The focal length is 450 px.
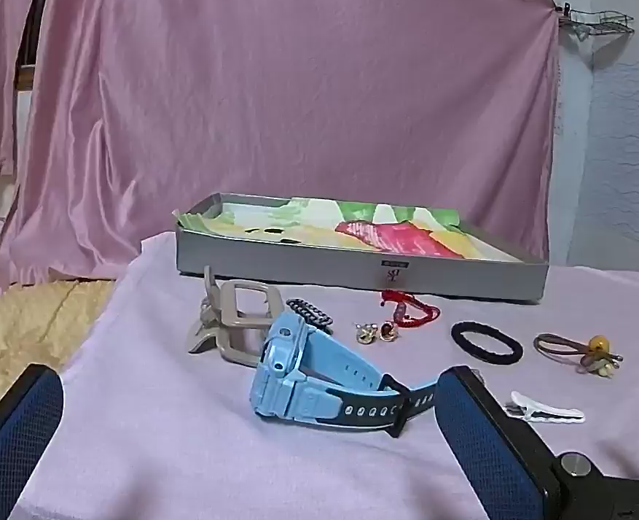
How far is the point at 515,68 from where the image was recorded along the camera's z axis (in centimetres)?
123.2

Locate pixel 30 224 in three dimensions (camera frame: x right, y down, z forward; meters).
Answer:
(-0.730, -0.085, 0.968)

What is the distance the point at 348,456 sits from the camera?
0.601ft

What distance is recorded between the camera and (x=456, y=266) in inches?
14.79

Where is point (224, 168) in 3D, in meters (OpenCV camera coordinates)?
(-0.245, -0.240, 1.136)

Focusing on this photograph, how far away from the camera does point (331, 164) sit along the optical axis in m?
1.213

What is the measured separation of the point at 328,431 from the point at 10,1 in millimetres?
1644

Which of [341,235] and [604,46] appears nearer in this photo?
[341,235]

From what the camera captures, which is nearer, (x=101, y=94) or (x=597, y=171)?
(x=101, y=94)

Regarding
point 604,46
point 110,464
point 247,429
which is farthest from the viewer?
point 604,46

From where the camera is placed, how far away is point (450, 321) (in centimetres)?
34.4

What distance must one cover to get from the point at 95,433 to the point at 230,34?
114.7 centimetres

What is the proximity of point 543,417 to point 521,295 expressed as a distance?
0.624ft

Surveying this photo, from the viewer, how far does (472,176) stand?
126.8 centimetres

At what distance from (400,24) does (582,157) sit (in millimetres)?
855

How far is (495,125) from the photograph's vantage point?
4.121 feet

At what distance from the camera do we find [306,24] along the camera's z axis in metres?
1.118

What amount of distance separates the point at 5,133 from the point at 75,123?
472 millimetres

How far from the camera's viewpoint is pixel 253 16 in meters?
1.082

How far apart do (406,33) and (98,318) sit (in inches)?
47.52

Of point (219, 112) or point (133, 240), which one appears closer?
point (133, 240)

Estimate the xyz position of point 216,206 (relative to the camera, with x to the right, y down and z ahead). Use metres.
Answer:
(-0.134, -0.069, 0.569)

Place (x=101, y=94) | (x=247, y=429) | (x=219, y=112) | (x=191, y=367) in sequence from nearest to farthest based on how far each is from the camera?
1. (x=247, y=429)
2. (x=191, y=367)
3. (x=101, y=94)
4. (x=219, y=112)
